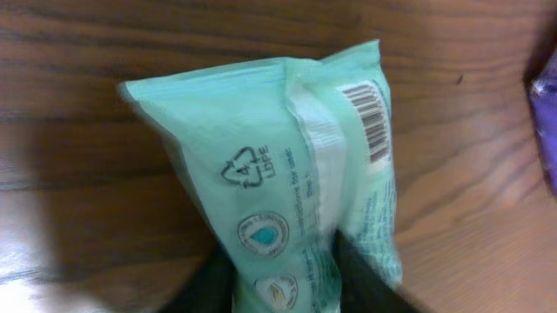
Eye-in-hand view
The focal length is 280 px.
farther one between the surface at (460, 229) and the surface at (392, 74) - the surface at (460, 229)
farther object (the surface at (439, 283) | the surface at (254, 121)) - the surface at (439, 283)
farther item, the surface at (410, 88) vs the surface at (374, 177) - the surface at (410, 88)
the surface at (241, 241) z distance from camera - 7 cm
